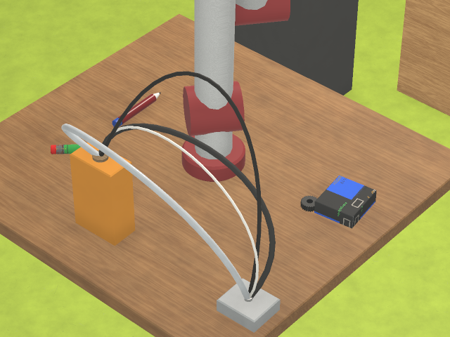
Q1. Is the gear near (308, 203) or is the spot at pixel (437, 64) the farther one from the camera? Tell me briefly.
A1. The spot at pixel (437, 64) is the farther one.

Q2. Is the spot at pixel (345, 177) or is the spot at pixel (437, 51) the farther one from the camera? Tell me briefly.
A2. The spot at pixel (437, 51) is the farther one.

Q3. Is the spot at pixel (267, 267) or is the marker near (138, 108) the farther one from the camera? Tell me briefly.
A3. The marker near (138, 108) is the farther one.

Q4. Say the depth of the box near (345, 201). Use cm. Tell me briefly.
A4. 241 cm.

Q5. How far away from the viewer does the spot at pixel (331, 210) sit (cm)? Tell me briefly.
A5. I'd estimate 240 cm.

